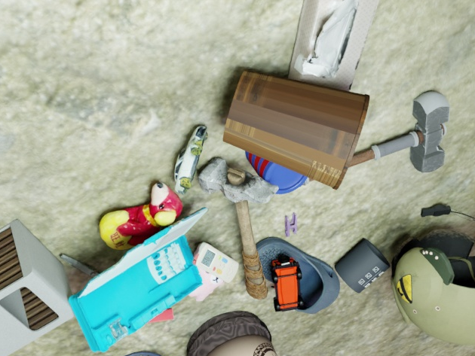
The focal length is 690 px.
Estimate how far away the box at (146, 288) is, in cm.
103.2
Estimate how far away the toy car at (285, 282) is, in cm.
119.8
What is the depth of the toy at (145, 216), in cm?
104.0
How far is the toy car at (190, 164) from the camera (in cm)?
99.7
